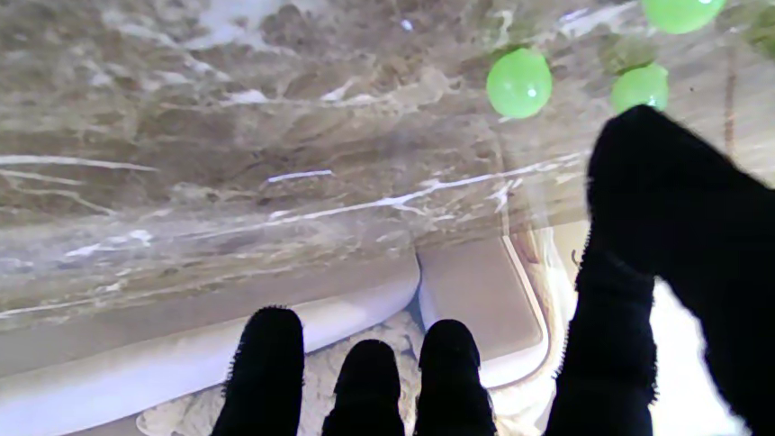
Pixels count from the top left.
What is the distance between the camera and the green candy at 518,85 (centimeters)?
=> 15.1cm
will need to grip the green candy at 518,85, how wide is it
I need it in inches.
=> 0.8in
